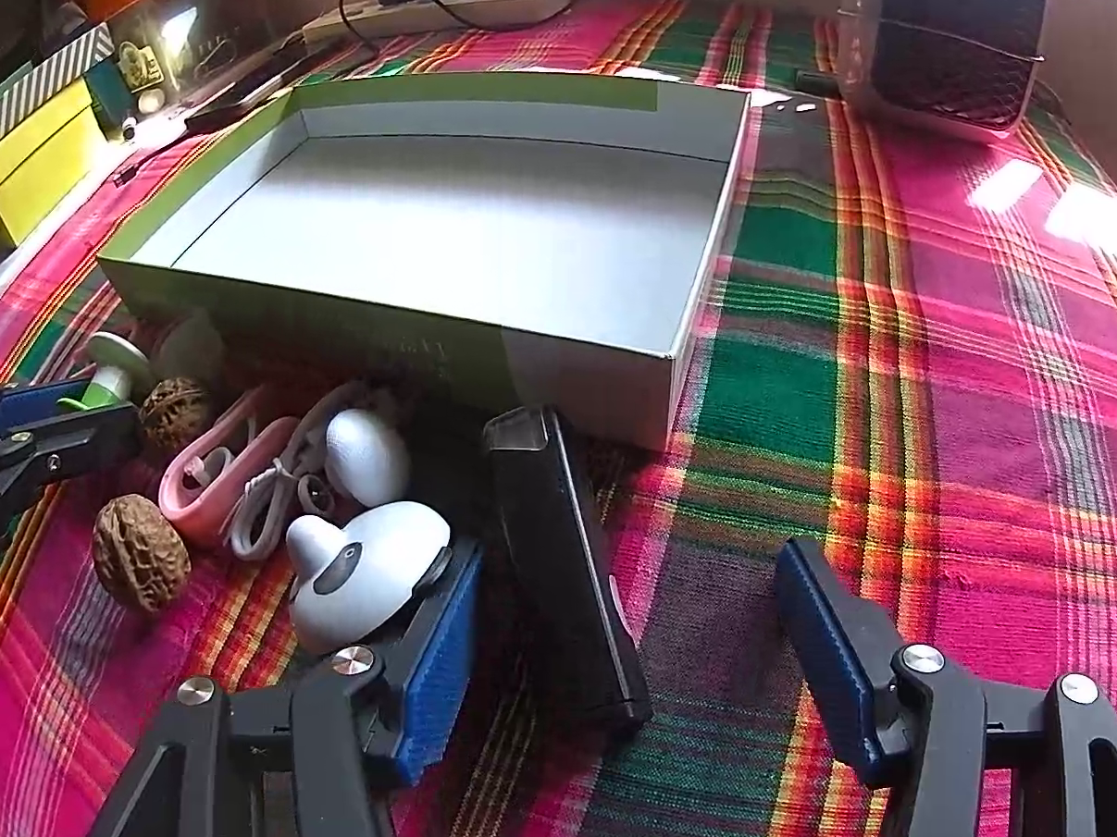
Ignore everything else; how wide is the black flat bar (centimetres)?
1.6

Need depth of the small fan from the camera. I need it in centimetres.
20.4

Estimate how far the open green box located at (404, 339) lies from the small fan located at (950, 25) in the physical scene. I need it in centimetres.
28.5

